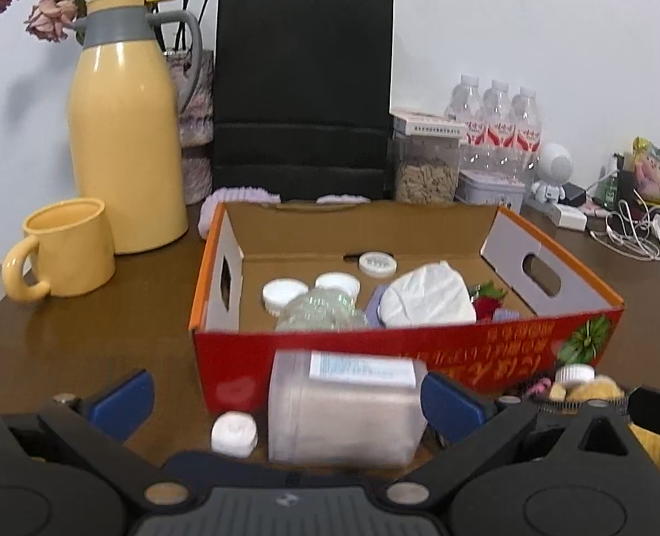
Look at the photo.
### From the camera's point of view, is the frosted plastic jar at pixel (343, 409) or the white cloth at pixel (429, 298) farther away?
The white cloth lies farther out.

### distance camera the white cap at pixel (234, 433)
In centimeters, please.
22.2 cm, roughly.

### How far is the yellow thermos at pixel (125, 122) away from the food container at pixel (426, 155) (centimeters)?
approx 41.4 cm

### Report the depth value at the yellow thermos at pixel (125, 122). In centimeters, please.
Depth: 37.8 cm.

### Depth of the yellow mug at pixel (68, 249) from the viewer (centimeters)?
33.3 cm.

